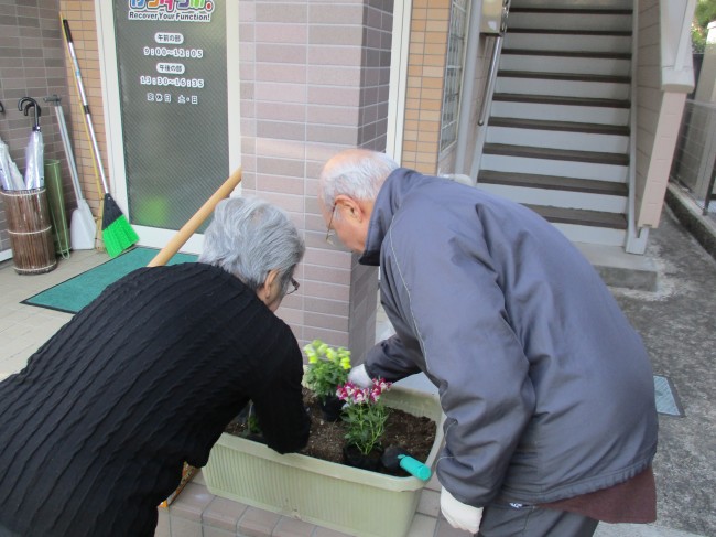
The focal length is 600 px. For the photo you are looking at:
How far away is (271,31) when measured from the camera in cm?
206

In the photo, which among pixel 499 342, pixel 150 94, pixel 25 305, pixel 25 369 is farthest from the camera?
pixel 150 94

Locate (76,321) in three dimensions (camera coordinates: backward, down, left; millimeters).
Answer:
(-1361, 120, 636)

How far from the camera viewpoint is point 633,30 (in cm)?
605

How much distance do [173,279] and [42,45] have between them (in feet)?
12.9

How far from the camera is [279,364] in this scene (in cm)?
142

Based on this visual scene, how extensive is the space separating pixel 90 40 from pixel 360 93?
327 centimetres

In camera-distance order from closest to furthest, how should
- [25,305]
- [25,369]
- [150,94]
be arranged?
[25,369]
[25,305]
[150,94]

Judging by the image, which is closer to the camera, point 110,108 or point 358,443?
point 358,443

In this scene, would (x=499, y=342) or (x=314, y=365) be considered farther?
(x=314, y=365)

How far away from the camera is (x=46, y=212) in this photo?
4242 millimetres

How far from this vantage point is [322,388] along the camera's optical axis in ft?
6.75

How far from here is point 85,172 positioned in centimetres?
479

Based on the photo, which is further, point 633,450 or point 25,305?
point 25,305

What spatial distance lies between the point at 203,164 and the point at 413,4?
1.87 meters

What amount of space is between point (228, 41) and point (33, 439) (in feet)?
11.4

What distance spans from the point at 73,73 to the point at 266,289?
392cm

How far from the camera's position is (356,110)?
205 cm

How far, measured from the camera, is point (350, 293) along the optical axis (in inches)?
89.7

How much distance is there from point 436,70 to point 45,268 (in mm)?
3063

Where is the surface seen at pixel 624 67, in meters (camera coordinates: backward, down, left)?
(-6.07, -2.02, -2.68)

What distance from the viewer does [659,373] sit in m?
3.49

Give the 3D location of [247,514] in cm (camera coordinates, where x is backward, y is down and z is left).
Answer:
(-195, 79, 36)
